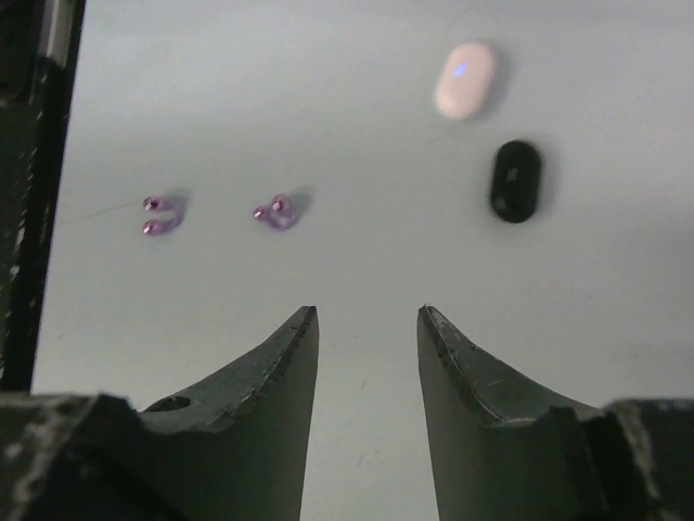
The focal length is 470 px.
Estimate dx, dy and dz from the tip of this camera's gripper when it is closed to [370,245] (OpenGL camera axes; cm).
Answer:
(1.2, 2.9, -21.7)

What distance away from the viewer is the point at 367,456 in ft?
1.12

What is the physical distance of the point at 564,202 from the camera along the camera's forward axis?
372 millimetres

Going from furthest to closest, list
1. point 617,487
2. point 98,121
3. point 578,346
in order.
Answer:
point 98,121
point 578,346
point 617,487

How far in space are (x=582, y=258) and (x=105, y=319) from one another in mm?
374

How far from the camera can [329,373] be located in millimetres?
351

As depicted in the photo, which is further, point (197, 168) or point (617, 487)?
point (197, 168)

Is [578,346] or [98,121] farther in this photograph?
[98,121]

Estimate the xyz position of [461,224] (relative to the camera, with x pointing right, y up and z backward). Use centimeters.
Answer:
(9.2, 2.9, -36.9)

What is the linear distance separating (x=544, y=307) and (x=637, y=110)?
0.630 feet

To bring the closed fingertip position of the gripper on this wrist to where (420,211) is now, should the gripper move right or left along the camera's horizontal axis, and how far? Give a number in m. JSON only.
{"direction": "right", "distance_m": 0.052}

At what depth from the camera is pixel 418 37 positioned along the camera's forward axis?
0.39 m

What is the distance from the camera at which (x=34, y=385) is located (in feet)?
1.15

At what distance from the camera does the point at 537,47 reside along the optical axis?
393mm

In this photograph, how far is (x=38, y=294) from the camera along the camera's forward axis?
36.3 cm

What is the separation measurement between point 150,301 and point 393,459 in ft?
0.71

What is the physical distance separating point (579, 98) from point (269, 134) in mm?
263

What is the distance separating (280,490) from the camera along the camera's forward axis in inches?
3.41

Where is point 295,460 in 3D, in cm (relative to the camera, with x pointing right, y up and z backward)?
(-1.1, -4.4, -10.4)

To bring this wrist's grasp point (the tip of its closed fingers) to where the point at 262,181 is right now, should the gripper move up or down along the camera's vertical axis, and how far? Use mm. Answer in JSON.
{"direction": "up", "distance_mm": 80}

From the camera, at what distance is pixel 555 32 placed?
0.40 m

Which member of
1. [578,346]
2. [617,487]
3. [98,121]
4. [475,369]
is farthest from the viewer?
[98,121]

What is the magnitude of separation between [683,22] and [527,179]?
0.23m

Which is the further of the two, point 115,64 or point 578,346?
point 115,64

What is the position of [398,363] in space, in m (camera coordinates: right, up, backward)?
(0.039, -0.078, -0.352)

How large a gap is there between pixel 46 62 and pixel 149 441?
448mm

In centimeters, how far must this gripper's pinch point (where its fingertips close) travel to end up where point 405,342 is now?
21.4
